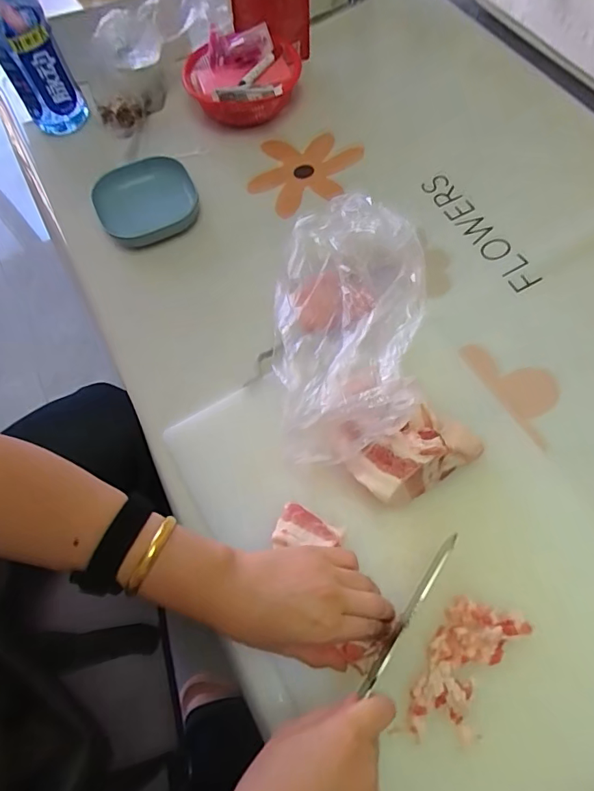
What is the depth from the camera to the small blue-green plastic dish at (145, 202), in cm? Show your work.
Edge pixels: (100, 221), (194, 183)
True size across the view ~ 14.2 cm
Size in pixels = sqrt((194 - 100)**2 + (221 - 183)**2) = 101 px
Focal length ~ 480 px
Depth = focal length * true size / size in pixels = 480 * 14.2 / 101 = 67.5 cm
